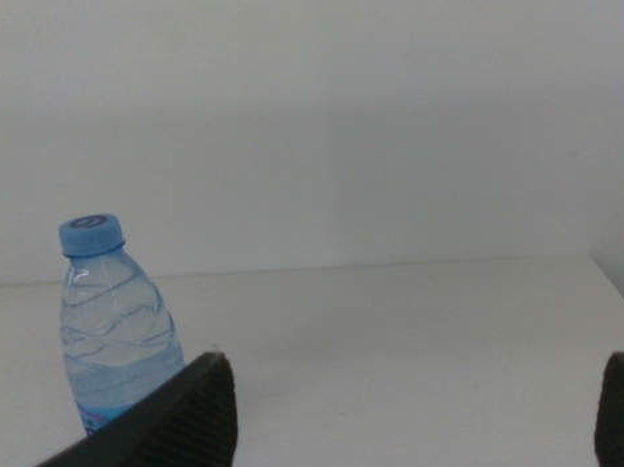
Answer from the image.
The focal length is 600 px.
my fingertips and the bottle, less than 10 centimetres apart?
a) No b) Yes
a)
